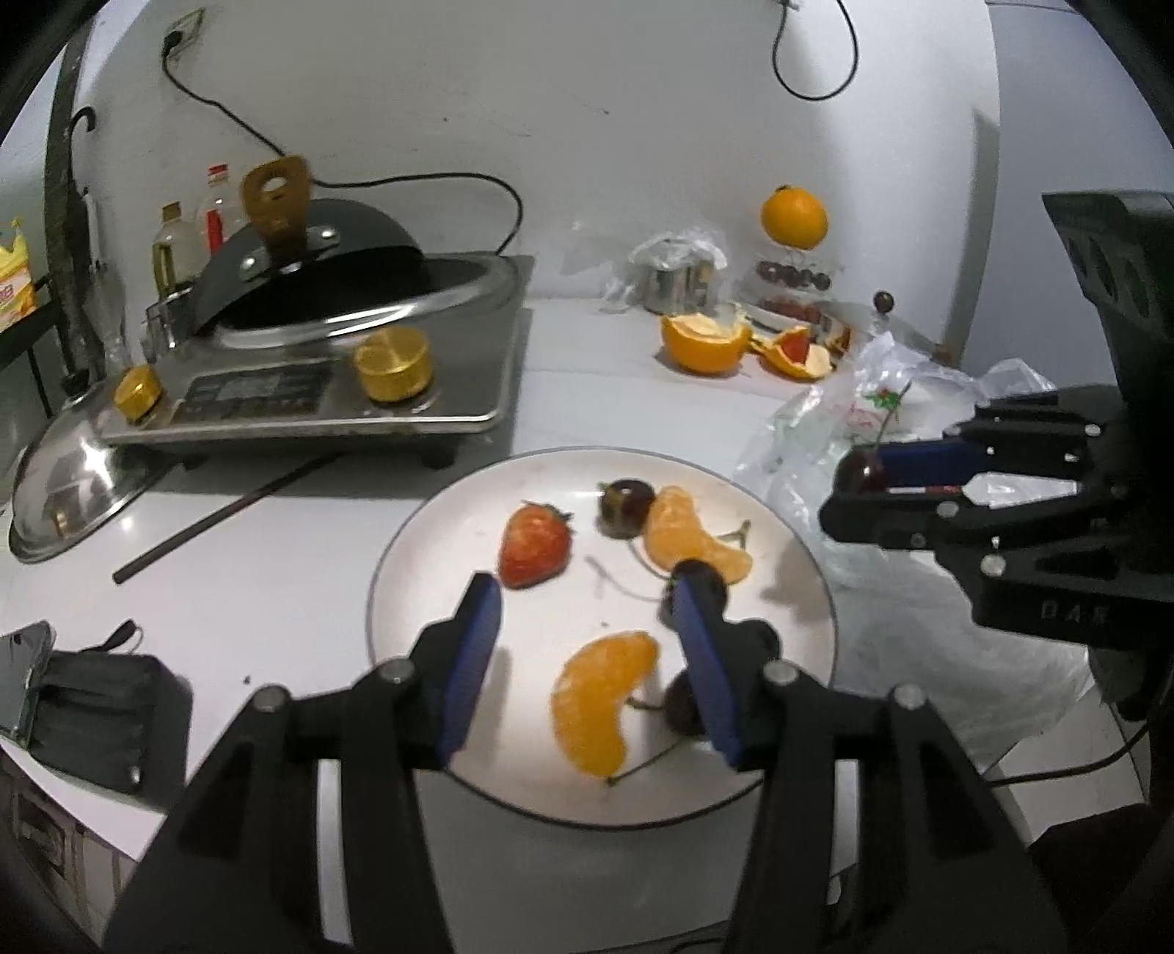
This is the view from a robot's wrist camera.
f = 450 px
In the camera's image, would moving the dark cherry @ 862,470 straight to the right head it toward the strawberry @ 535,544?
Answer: No
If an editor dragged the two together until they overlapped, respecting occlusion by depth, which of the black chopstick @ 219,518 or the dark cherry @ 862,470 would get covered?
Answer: The black chopstick
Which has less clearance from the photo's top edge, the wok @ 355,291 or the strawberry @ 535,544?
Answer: The wok
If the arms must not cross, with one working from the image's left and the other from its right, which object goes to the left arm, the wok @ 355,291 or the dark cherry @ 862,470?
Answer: The wok
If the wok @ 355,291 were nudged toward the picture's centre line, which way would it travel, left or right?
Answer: Right
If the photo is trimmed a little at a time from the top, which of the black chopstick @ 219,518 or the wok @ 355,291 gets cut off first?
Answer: The wok
